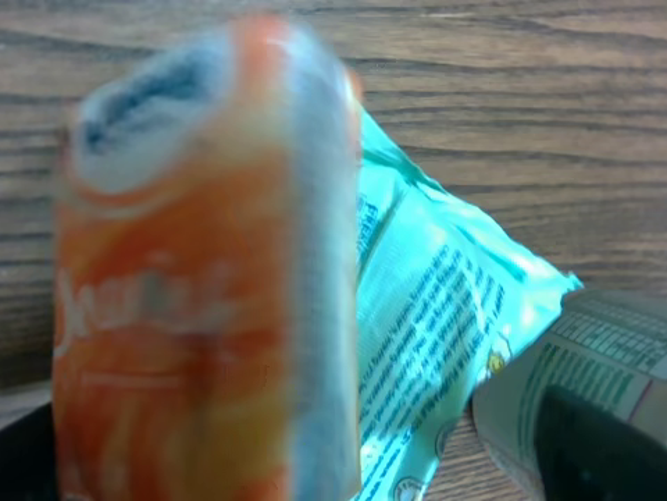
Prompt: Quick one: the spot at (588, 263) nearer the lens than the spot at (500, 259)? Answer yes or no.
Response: No.

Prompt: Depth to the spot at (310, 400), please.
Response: 6.2 cm.

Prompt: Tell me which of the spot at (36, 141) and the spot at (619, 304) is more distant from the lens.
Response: The spot at (619, 304).

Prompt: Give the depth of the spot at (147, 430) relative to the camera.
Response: 6.0 cm.

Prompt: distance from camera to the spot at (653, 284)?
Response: 15.8 cm.

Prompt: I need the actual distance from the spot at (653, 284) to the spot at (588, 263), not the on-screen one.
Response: 3.0 cm.

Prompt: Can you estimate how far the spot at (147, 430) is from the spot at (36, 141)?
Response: 7.3 cm.

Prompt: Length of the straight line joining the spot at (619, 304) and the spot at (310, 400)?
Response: 9.7 cm.

